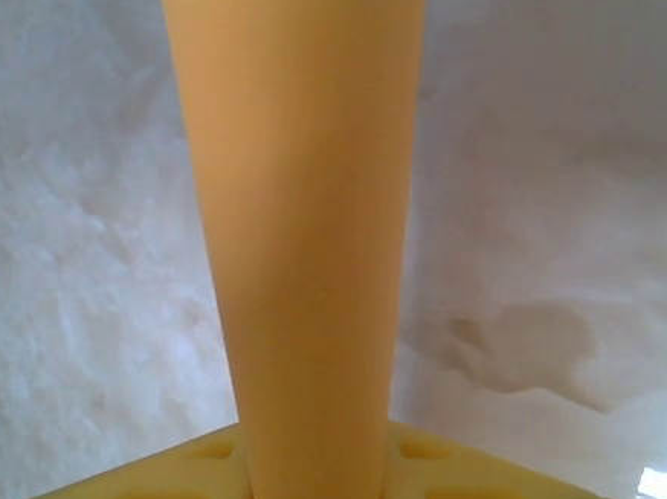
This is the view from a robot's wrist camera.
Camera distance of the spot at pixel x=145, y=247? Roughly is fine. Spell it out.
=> Twenty-eight centimetres.
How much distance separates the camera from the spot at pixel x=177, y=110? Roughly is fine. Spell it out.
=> Twenty-four centimetres.
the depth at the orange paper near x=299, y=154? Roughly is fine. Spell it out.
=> Five centimetres.
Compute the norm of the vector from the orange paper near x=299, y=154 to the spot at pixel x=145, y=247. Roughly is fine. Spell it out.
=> Twenty-five centimetres.
